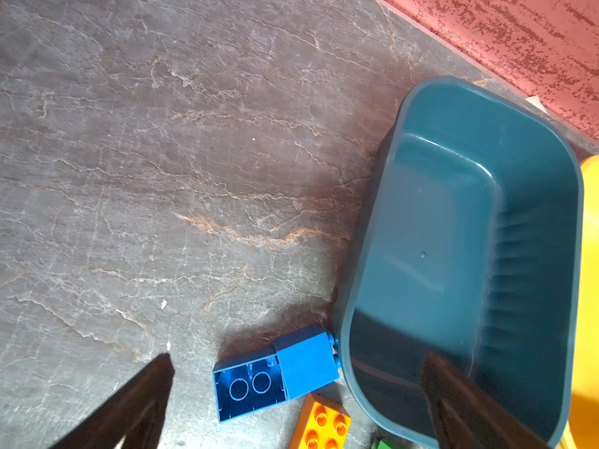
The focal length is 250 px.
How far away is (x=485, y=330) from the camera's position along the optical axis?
0.232 metres

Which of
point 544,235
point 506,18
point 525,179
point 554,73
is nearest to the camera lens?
point 544,235

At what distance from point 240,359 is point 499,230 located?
267mm

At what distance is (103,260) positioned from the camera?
0.193 metres

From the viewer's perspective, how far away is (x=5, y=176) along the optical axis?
7.43 inches

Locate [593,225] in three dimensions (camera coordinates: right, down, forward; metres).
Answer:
(0.330, 0.000, 0.285)

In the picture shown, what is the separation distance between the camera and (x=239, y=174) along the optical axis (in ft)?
0.737

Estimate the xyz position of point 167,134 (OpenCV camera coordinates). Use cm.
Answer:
(-11.5, -7.3, 21.8)

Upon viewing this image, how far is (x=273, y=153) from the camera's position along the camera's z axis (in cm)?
23.4

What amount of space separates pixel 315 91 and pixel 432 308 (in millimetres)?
225

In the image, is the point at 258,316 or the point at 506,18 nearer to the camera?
the point at 258,316

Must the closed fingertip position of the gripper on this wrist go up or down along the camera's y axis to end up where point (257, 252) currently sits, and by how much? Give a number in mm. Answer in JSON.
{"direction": "up", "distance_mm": 28}

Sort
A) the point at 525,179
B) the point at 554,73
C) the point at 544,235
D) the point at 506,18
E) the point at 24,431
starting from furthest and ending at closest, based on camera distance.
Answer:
the point at 554,73, the point at 506,18, the point at 525,179, the point at 544,235, the point at 24,431

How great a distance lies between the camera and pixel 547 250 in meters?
0.209

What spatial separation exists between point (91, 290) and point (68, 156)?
0.102 metres

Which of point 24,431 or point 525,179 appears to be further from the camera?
point 525,179

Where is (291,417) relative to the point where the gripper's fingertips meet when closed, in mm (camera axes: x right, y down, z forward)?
(-4, 94, 108)

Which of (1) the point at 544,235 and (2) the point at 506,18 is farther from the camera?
(2) the point at 506,18

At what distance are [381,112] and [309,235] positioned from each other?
0.483ft

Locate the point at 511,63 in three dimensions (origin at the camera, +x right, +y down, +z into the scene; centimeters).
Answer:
(26.3, -18.8, 31.5)

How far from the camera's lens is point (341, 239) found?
0.233 metres

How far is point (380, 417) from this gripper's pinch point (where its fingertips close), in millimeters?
93

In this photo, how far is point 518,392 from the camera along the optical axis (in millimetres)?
192

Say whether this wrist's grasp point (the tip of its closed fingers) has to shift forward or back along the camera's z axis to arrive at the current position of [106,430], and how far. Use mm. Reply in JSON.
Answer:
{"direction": "back", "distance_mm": 31}

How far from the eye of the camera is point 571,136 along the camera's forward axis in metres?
0.315

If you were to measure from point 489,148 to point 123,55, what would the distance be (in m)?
0.349

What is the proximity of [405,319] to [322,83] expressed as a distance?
8.96 inches
